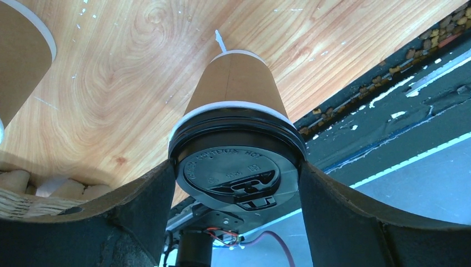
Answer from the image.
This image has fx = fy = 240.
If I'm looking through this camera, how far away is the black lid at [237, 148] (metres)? It's about 0.125 metres away.
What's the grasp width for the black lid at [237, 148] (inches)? About 3.0 inches across.
